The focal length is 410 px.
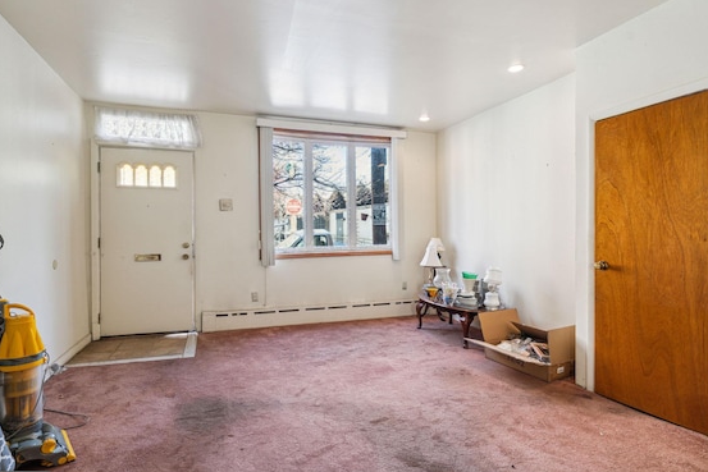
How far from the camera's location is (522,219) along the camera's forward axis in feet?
12.8

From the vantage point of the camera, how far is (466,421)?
2.37m

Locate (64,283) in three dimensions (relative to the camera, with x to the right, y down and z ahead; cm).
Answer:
(-247, 40, 361)

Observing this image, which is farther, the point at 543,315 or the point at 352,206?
the point at 352,206

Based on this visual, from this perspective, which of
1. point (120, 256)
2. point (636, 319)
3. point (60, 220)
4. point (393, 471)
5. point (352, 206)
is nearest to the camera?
point (393, 471)

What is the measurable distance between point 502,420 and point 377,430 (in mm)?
741

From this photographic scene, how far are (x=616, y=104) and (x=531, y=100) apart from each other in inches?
49.4

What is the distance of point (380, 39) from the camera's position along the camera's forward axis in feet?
9.10

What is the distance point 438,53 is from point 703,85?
1.64 meters

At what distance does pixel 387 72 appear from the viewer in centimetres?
337

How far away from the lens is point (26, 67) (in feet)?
9.51

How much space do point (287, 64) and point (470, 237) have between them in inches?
112

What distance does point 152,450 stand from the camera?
7.06 ft

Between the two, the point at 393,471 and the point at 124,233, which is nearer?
the point at 393,471

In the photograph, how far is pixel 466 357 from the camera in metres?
3.55

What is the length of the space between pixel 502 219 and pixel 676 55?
219cm

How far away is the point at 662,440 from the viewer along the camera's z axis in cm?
211

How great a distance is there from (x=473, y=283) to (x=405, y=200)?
1575 millimetres

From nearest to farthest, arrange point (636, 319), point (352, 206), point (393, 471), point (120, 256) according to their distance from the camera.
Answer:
1. point (393, 471)
2. point (636, 319)
3. point (120, 256)
4. point (352, 206)

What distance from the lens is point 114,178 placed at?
14.3ft

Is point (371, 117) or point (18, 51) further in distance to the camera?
point (371, 117)

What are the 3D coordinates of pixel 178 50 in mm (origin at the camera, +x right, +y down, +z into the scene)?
(-1267, -1347, 2987)

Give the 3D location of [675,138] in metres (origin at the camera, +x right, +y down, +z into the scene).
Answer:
(1.84, -0.56, 2.25)
